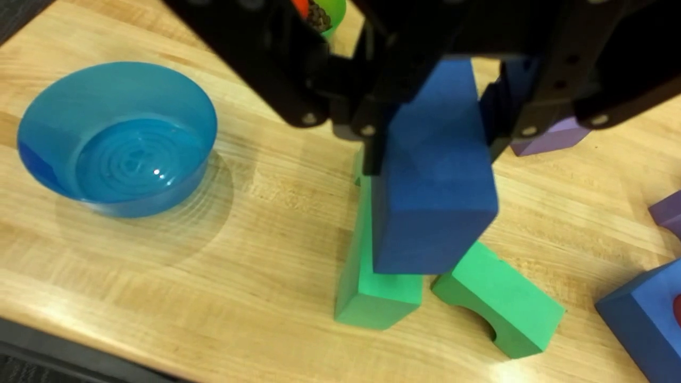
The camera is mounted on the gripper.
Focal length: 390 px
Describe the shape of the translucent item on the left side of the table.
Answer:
A round, open bowl
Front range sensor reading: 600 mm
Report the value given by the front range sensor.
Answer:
The front range sensor reads 600 mm.
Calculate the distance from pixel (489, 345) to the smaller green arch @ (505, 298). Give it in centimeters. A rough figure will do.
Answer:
5 cm.
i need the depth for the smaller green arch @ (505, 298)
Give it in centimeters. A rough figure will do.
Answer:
27 cm.
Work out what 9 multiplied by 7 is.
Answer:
It is 63
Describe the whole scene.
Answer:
A dark gripper holds a blue rectangular block above a light wooden table. Green blocks, including one with an arched cutout, lie beneath it, and a translucent blue bowl sits to the left. Purple and blue blocks are at the right, and part of a green container is visible at the top.
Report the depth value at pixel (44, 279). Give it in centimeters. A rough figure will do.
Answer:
27 cm.
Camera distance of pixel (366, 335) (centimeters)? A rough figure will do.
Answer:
28 cm.
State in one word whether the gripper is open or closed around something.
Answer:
Closed
